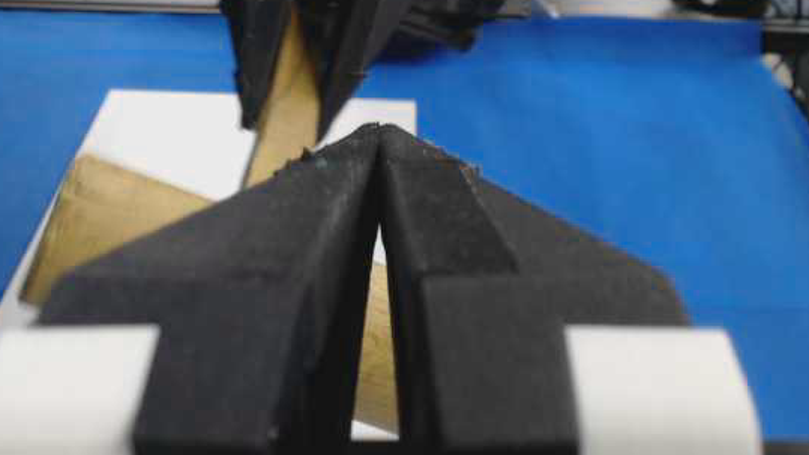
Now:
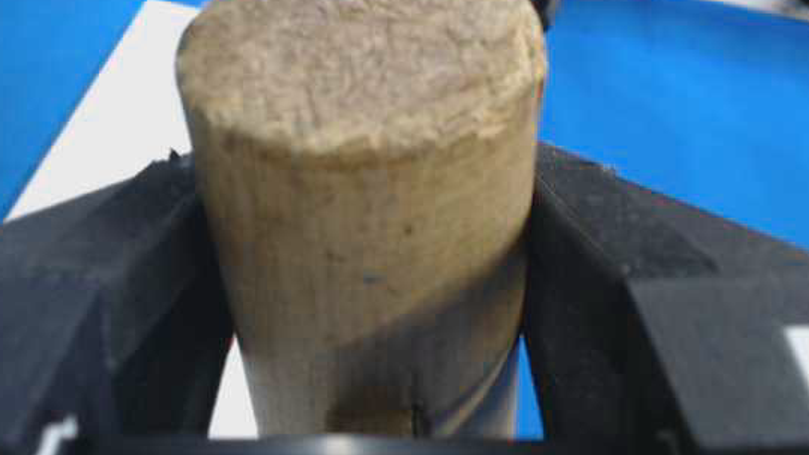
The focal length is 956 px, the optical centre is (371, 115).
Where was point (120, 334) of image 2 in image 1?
on the gripper
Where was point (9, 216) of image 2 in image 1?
[17, 276]
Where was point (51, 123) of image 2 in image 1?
[42, 200]
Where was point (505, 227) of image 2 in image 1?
moved
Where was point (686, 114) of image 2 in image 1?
[588, 111]
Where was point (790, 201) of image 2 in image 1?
[683, 165]
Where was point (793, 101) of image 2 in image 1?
[680, 86]
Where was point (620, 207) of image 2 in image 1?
on the gripper
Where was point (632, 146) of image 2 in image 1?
[543, 143]
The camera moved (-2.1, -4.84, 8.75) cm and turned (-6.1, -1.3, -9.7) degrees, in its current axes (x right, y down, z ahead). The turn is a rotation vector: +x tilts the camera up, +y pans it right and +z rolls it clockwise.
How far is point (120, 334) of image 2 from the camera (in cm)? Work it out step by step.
In image 1: it moves with the camera, so can't triangulate
Estimated depth ≈ 9.6 cm
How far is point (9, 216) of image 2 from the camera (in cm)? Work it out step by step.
In image 1: (17, 276)
Lens distortion: small
With the camera's turn undone = (17, 276) rotated by (6.1, 1.3, 9.7) degrees = (31, 114)
Parallax in y = 114 - 216 = -102 px
Pixels from centre = 114 - 115 = -1 px
Depth = (focal length × move down - pixels from centre × move ahead) / parallax = (956 × (-4.84) - (-1) × 8.75) / (-102) = (-4627.04 - (-8.75)) / (-102) = -4618.29 / (-102) = 45.3 cm
